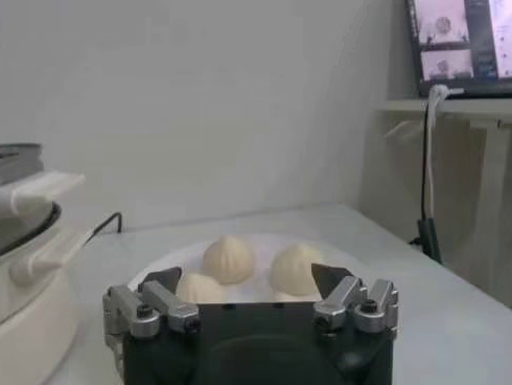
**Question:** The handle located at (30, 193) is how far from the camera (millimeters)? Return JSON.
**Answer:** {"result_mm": 289}

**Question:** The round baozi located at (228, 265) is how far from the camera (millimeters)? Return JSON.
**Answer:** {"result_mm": 488}

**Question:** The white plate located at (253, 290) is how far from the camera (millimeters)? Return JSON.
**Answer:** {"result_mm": 470}

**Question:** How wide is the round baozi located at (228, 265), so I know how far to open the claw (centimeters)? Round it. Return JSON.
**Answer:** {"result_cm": 8}

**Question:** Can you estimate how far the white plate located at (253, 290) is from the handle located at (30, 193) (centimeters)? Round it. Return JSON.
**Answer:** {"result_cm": 30}

